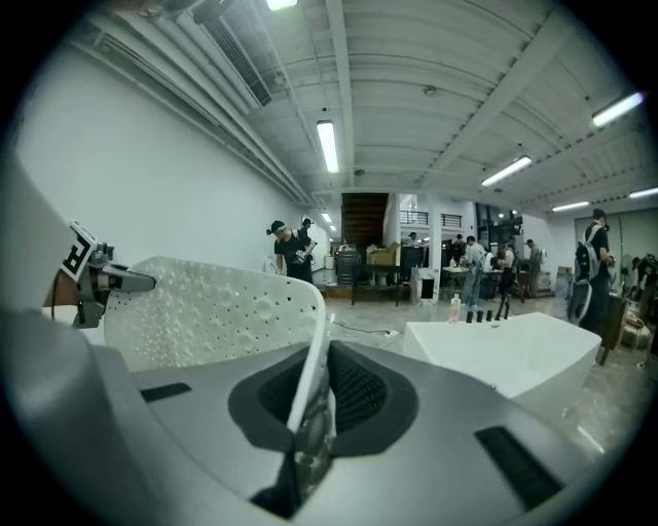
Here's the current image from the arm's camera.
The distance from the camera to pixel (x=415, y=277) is 3.13 m.
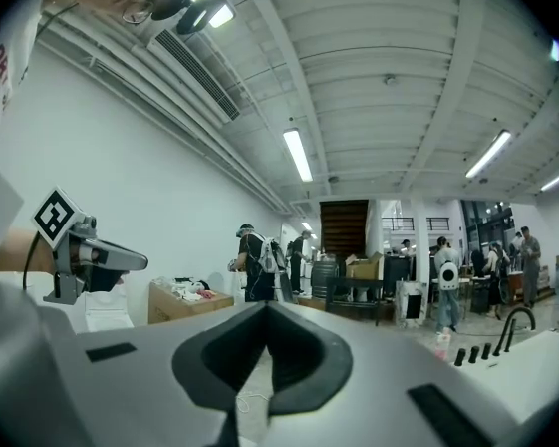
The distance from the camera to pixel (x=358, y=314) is 2.60 m.
